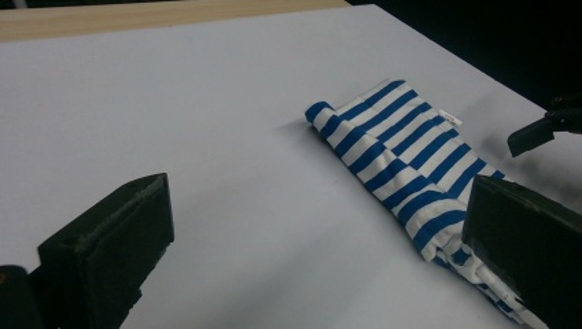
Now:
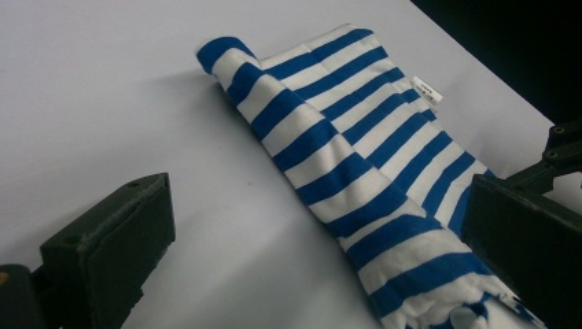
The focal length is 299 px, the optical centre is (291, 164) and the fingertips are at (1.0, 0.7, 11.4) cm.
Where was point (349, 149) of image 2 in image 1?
[394, 157]
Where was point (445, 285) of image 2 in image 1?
[455, 224]
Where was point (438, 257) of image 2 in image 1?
[450, 211]
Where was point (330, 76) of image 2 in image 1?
[379, 114]
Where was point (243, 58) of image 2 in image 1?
[330, 112]
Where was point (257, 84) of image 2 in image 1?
[340, 126]
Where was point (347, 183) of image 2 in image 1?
[394, 174]
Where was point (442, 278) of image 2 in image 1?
[452, 220]
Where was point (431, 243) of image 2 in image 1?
[446, 205]
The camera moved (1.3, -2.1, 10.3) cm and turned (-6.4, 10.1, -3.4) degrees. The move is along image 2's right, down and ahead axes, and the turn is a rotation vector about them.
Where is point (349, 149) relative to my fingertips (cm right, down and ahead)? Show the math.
Match in image 1: (394, 157)
Lens distortion: small, but there's too little parallax to triangulate reliably
Depth by eye: about 12.1 cm
Right of the camera = (x - centre x) * depth / focal length = (349 - 291) * 12.1 / 299 = 2.3 cm
Down from the camera = (y - centre y) * depth / focal length = (149 - 164) * 12.1 / 299 = -0.6 cm
Offset = (right, down, depth) - fingertips = (2.3, -0.6, 12.1) - (1.0, 0.7, 11.4) = (1.3, -1.3, 0.7) cm
Between the fingers? maybe
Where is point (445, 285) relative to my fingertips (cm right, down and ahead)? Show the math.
Match in image 1: (455, 224)
Lens distortion: small
Without the rotation = (455, 224) rotated by (6.4, -10.1, 3.4) degrees = (387, 194)
Shift in y = 194 - 285 = -91 px
Pixels from centre = 194 - 164 = 30 px
Depth = (focal length * move down - pixels from centre * move ahead) / shift = (299 * (-2.1) - 30 * 10.3) / (-91) = (-627.9 - 309) / (-91) = -936.9 / (-91) = 10.3 cm
Right of the camera = (x - centre x) * depth / focal length = (445 - 291) * 10.3 / 299 = 5.3 cm
Down from the camera = (y - centre y) * depth / focal length = (285 - 164) * 10.3 / 299 = 4.2 cm
Offset = (right, down, depth) - fingertips = (5.3, 4.2, 10.3) - (1.0, 0.7, 11.4) = (4.3, 3.5, -1.1) cm
Between the fingers? no
